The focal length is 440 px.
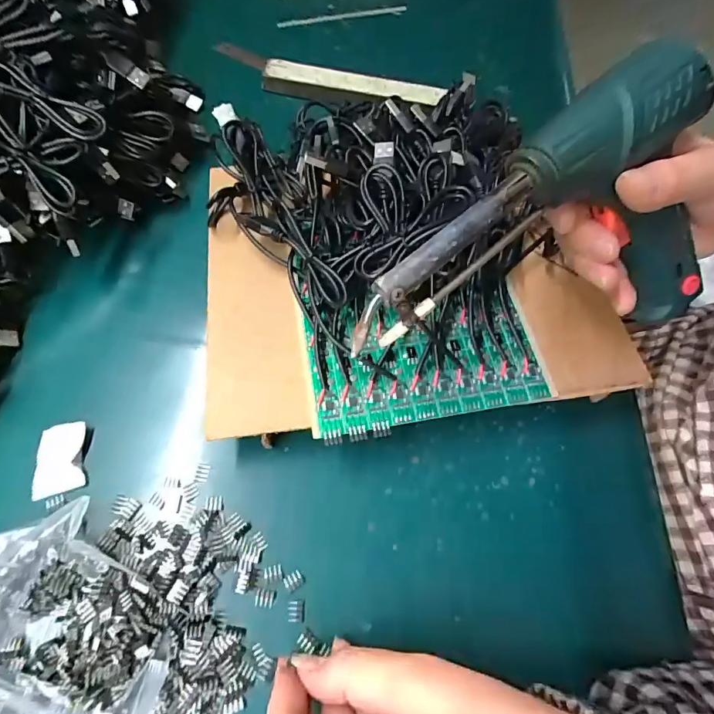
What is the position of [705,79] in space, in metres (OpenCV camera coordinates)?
(0.149, -0.118, 0.178)

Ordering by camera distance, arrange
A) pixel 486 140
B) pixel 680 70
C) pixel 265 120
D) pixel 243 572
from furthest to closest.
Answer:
pixel 265 120, pixel 486 140, pixel 243 572, pixel 680 70

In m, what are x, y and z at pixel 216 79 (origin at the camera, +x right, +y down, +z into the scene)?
(-0.139, -0.274, 0.410)

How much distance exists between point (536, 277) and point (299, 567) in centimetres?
22.8

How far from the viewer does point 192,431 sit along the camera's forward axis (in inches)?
11.02

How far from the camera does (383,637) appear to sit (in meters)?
0.24

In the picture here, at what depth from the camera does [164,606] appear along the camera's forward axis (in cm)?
23.4

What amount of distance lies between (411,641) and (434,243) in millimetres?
201

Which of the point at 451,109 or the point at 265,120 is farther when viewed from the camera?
the point at 265,120

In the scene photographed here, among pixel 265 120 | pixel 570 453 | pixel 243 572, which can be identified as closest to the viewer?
pixel 243 572

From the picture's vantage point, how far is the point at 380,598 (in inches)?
9.72

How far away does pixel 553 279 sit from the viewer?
290 mm

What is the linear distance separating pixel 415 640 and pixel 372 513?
0.06 m

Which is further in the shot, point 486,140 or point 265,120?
point 265,120

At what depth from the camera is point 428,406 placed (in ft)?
0.83

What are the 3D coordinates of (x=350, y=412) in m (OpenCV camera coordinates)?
(-0.004, 0.030, 0.250)

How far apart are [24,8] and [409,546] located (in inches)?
16.00

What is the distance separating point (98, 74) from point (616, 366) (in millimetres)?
402

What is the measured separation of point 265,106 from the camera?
0.41 metres

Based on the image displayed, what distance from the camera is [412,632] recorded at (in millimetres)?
240

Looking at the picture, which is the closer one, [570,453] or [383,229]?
[383,229]

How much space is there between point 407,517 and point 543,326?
5.51 inches

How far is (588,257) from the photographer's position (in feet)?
0.73
